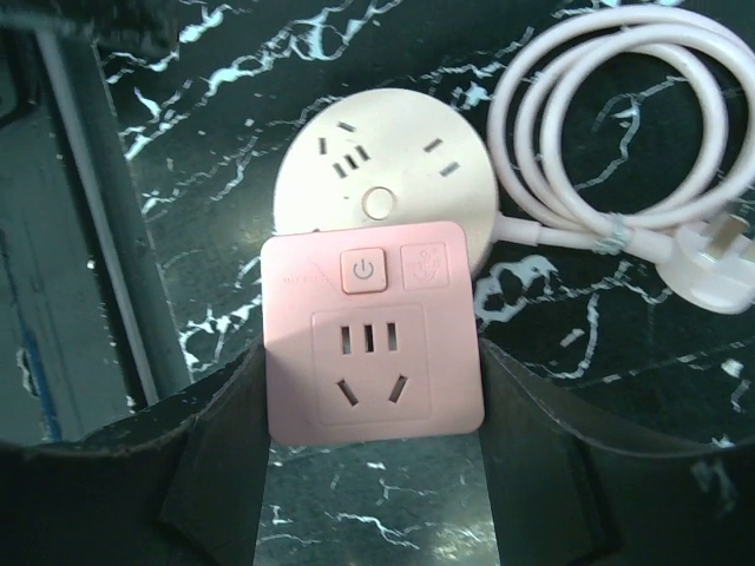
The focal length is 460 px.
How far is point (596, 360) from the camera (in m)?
0.206
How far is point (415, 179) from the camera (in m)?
0.197
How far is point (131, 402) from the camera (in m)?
0.270
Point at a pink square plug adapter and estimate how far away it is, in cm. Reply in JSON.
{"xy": [375, 336], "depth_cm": 12.6}
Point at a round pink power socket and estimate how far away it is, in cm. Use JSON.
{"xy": [383, 177], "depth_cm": 20.0}
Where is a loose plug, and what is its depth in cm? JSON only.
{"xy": [714, 265], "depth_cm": 16.8}
